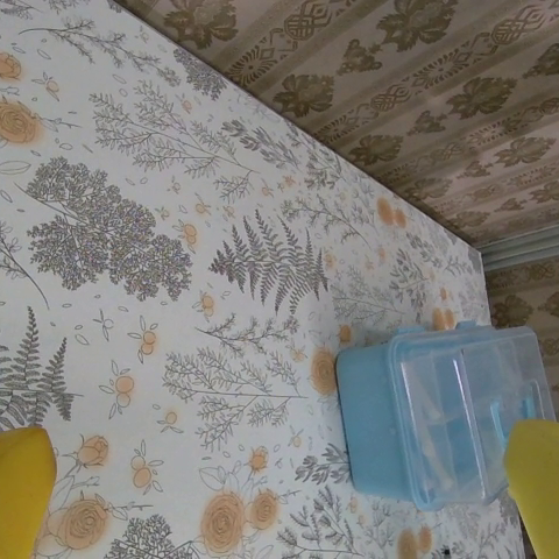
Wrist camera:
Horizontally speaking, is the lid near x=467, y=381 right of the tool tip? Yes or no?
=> yes
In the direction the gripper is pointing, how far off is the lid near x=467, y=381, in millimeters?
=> 252 mm forward.
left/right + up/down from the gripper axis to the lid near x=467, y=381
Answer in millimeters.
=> 172 mm right, 183 mm down.
